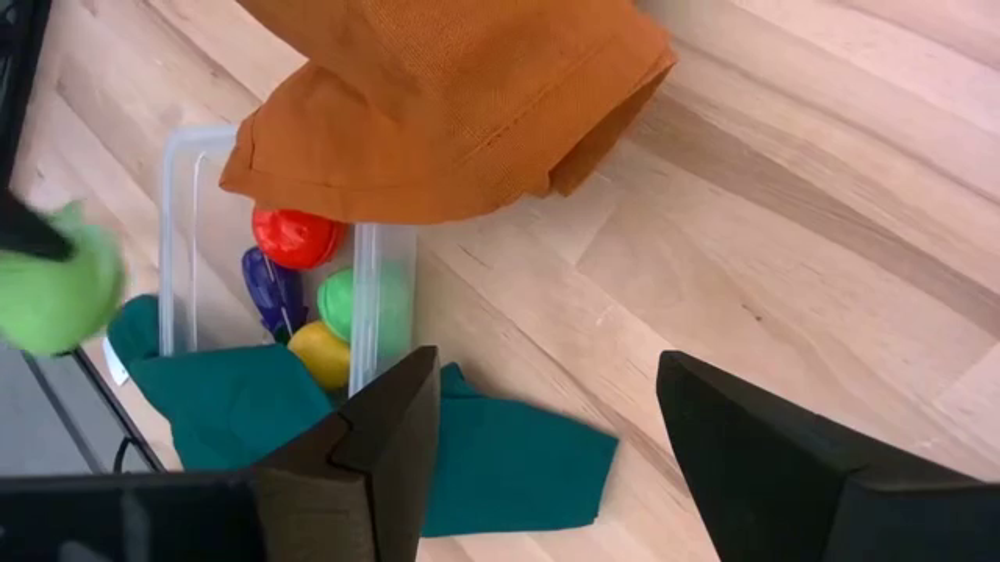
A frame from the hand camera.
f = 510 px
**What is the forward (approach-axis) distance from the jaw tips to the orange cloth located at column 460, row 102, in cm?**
1.5 centimetres

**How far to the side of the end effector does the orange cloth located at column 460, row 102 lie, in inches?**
left 0.7 inches

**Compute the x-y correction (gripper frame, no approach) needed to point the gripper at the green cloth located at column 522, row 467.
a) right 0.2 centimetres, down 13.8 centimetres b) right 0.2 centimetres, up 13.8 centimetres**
a) right 0.2 centimetres, down 13.8 centimetres

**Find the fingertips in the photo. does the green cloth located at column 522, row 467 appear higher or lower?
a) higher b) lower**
b) lower

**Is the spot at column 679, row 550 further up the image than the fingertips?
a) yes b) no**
b) no

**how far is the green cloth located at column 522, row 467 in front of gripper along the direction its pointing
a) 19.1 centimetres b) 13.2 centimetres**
b) 13.2 centimetres

